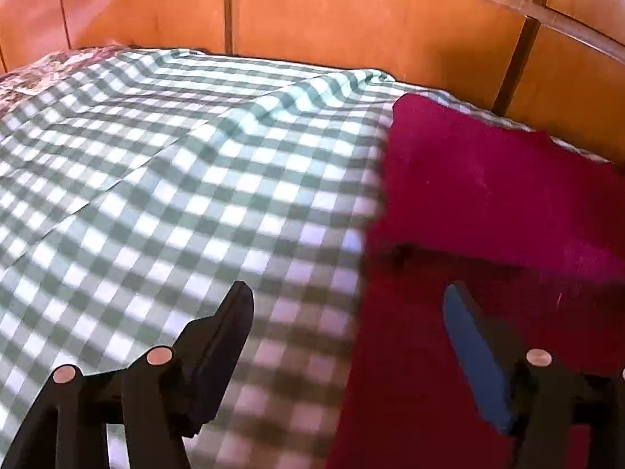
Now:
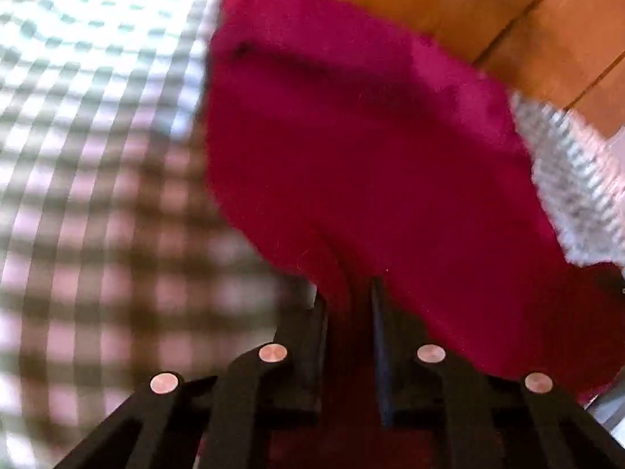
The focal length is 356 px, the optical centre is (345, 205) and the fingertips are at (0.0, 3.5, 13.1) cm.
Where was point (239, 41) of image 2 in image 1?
[398, 242]
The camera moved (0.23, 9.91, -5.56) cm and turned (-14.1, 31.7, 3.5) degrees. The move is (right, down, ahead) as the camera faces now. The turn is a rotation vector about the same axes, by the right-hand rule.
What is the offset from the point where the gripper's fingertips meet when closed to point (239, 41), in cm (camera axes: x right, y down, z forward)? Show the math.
Same point in image 1: (398, 242)
Lens distortion: too large to triangulate
Depth ≈ 26.5 cm
Right of the camera ≈ -8.9 cm
Down from the camera ≈ -13.6 cm
Offset = (right, down, depth) - fingertips = (-8.9, -13.6, 26.5) - (0.0, 3.5, 13.1) = (-8.9, -17.1, 13.4) cm
Would the fingertips close on that exact spot? no
